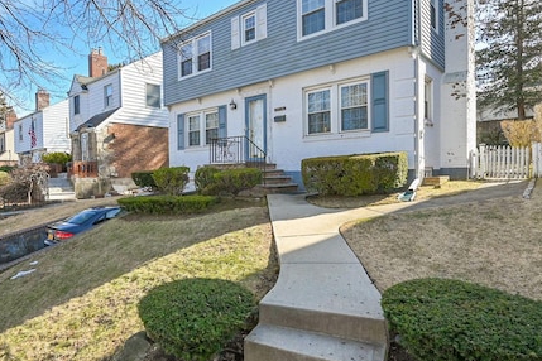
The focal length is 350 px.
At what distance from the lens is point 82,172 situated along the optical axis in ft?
53.3

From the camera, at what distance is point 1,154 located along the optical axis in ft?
97.1

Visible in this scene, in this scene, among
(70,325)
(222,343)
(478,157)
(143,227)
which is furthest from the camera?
(478,157)

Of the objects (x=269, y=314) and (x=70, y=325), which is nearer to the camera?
(x=269, y=314)

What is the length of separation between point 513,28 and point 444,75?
46.4ft

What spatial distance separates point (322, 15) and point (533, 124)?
9.11m

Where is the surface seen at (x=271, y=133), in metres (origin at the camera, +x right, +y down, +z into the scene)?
(-0.07, -1.51, 11.16)

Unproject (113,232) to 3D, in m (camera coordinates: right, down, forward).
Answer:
(-3.29, 1.08, 7.00)

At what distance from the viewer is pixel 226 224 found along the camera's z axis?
639 centimetres

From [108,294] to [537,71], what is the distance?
24338mm

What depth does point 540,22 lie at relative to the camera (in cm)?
2071

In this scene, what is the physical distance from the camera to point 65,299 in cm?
441

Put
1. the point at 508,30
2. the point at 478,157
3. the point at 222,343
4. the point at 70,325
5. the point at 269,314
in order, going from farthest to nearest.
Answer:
the point at 508,30, the point at 478,157, the point at 70,325, the point at 269,314, the point at 222,343

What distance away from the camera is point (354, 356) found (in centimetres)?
256

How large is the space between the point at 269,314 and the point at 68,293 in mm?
3190

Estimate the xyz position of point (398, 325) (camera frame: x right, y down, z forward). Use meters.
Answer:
(0.75, 0.87, 2.30)

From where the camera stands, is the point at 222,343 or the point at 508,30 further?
the point at 508,30

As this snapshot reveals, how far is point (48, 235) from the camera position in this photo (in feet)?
25.1

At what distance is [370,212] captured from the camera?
259 inches

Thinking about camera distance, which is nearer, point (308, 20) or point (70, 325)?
point (70, 325)

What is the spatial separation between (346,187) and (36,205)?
12410 mm

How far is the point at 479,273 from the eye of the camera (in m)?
4.13

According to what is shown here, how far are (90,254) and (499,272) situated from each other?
5.99 meters
